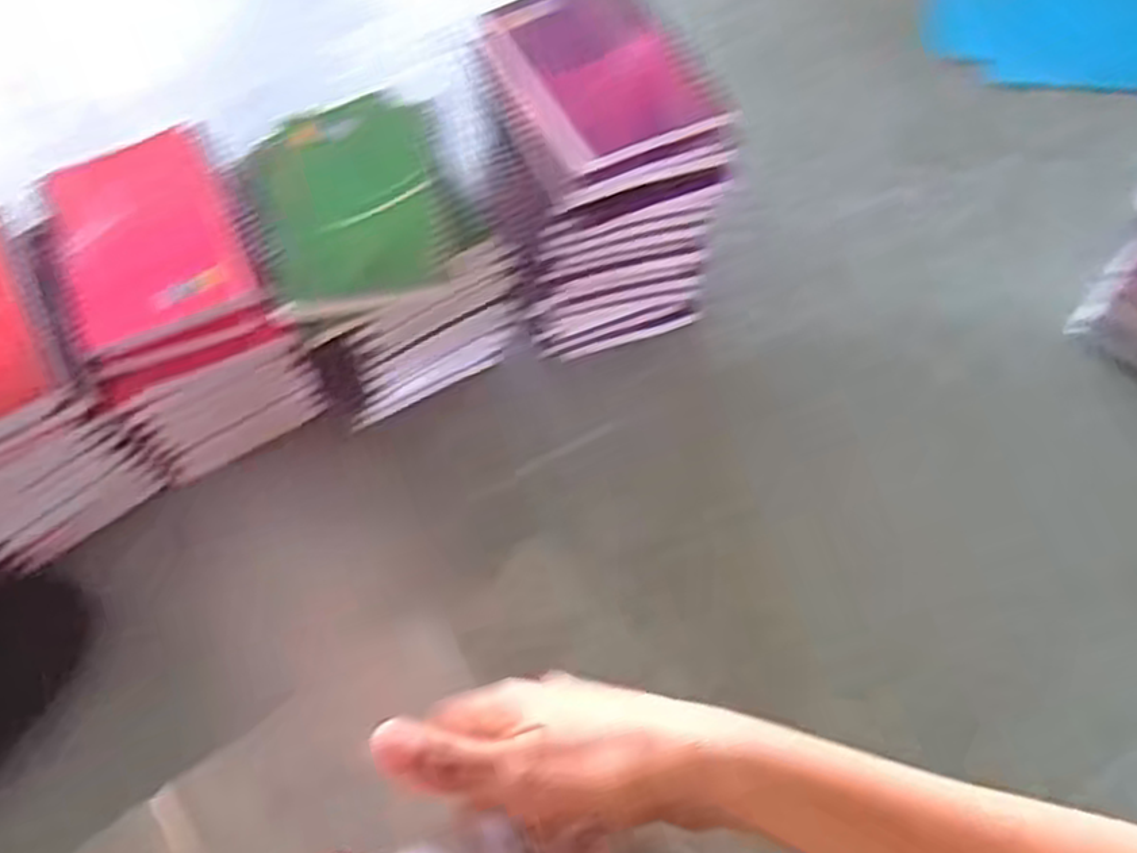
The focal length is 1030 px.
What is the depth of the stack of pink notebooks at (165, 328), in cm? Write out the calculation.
Edges: (99, 157), (238, 460)
True size: about 18.2 cm
Size in the image = sqrt((238 - 99)^2 + (460 - 157)^2) = 333 px
Distance = focal length * true size / size in the image = 1030 * 18.2 / 333 = 56.3 cm
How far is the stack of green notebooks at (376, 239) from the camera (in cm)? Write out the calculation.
Edges: (309, 112), (448, 388)
True size: about 16.7 cm
Size in the image = sqrt((448 - 309)^2 + (388 - 112)^2) = 309 px
Distance = focal length * true size / size in the image = 1030 * 16.7 / 309 = 55.7 cm
